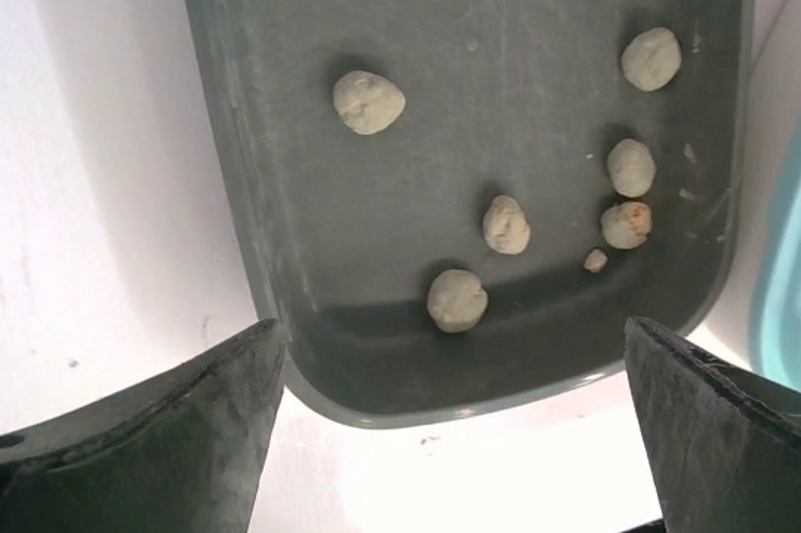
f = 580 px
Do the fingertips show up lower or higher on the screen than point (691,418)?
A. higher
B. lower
A
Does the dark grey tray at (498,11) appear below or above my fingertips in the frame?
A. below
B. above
B
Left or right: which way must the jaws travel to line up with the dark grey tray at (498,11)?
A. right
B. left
A
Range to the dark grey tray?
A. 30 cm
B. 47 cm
A
